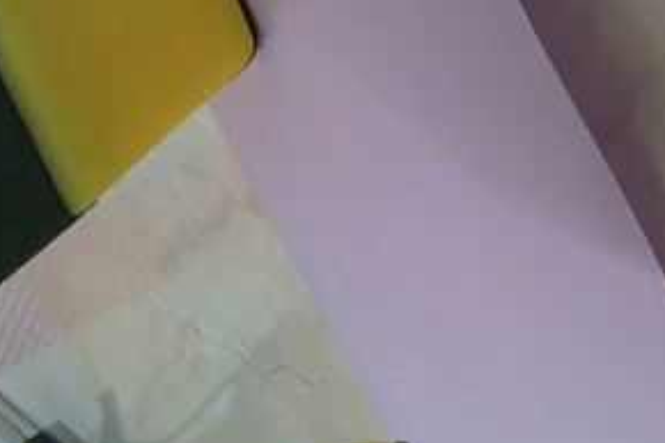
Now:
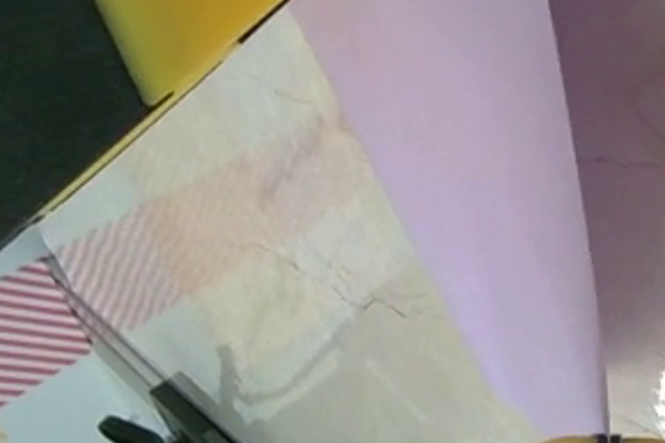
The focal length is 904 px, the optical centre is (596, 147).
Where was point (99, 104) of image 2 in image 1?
[23, 216]
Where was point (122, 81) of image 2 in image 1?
[47, 193]
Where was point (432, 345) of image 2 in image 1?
[338, 413]
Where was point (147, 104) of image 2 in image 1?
[71, 214]
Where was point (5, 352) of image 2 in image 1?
out of view
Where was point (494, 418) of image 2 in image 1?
out of view
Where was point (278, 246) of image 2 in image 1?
[178, 310]
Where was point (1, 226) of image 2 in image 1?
out of view
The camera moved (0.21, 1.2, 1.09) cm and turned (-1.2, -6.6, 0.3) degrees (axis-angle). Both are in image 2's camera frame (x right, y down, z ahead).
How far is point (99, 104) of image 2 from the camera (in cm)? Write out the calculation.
Match in image 1: (23, 216)
Lens distortion: too large to triangulate
Estimated depth: about 11.0 cm
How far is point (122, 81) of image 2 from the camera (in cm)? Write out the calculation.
Match in image 1: (47, 193)
Lens distortion: too large to triangulate
Estimated depth: about 11.0 cm
